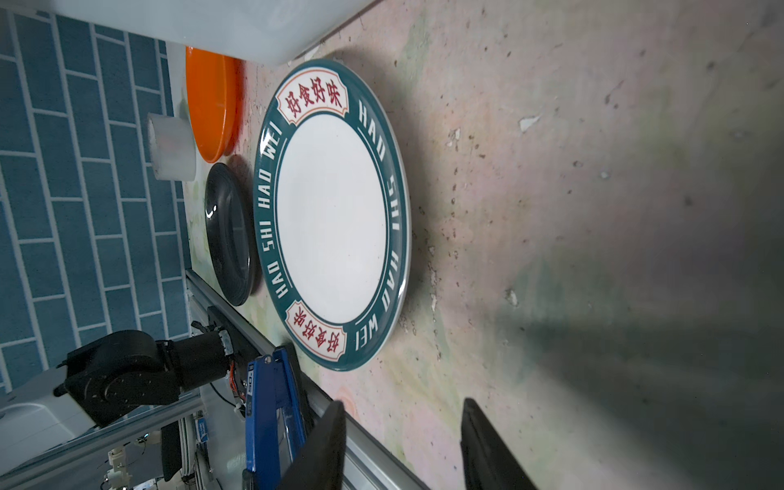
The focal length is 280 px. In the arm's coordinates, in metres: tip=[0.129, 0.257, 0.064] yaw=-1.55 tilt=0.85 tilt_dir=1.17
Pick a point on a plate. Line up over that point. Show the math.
Plate: pixel (330, 189)
Going straight down, the gripper lands at: (472, 357)
Offset right in the picture ≈ -0.103 m
Offset up in the picture ≈ 0.076 m
Picture right, in the arm's axes = (cos(yaw), sin(yaw)) = (cos(-1.55), sin(-1.55)) = (0.021, -1.000)
Picture up, in the arm's axes = (-sin(yaw), cos(yaw)) = (1.000, 0.021)
Move = offset right × picture right + offset up × picture up = -0.103 × (0.021, -1.000) + 0.076 × (1.000, 0.021) = (0.074, 0.105) m
New position = tip + move = (0.129, 0.257) + (0.074, 0.105) = (0.203, 0.362) m
Distance to move = √(0.074² + 0.105²) = 0.128 m
Lined up to begin with (within 0.02 m)? 0.128 ≥ 0.02, so no
